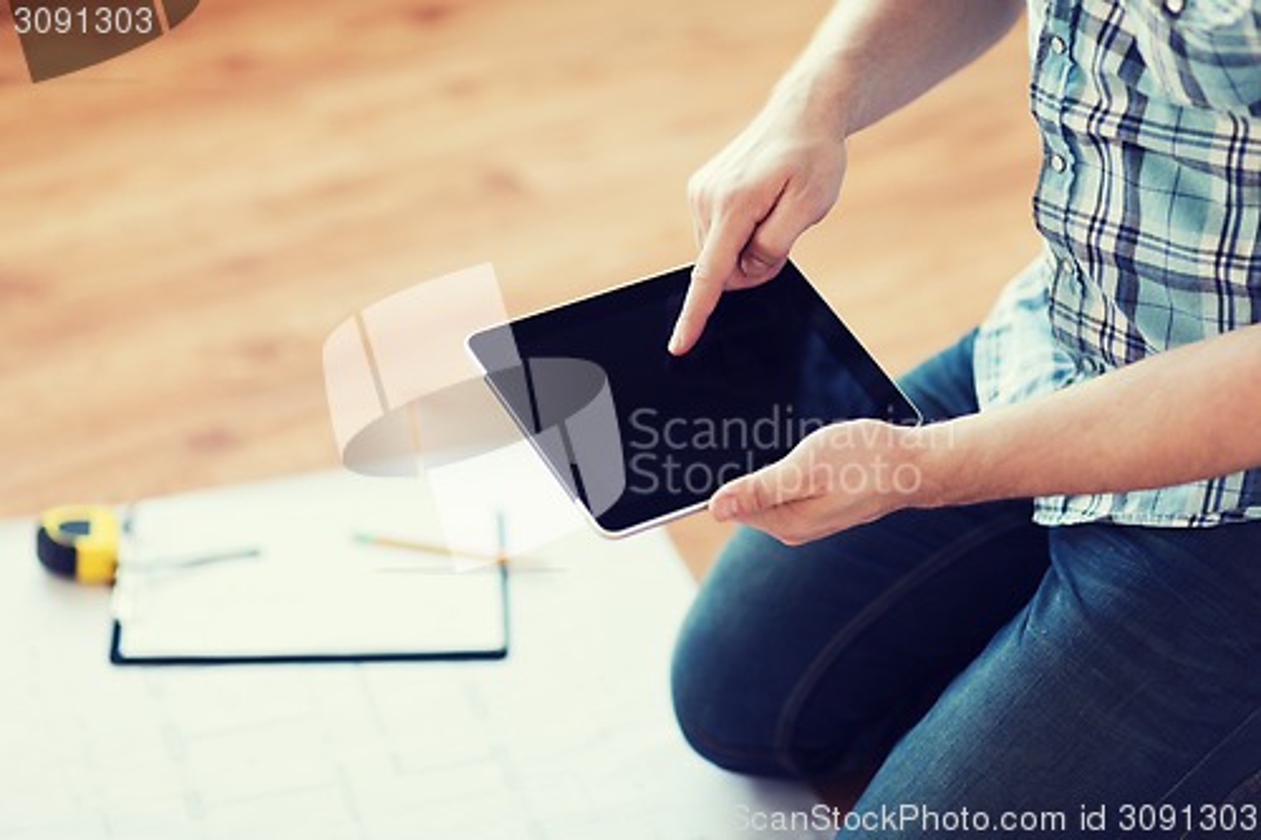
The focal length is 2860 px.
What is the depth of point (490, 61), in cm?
254.3
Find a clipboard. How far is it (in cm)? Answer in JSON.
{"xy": [301, 578], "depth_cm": 195.5}
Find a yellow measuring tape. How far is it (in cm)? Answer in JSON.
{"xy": [79, 543], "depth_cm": 193.4}
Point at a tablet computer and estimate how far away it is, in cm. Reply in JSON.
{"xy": [677, 404], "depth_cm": 167.3}
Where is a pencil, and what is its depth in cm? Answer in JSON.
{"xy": [427, 548], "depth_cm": 198.3}
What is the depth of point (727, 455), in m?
1.647
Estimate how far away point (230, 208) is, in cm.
233.6
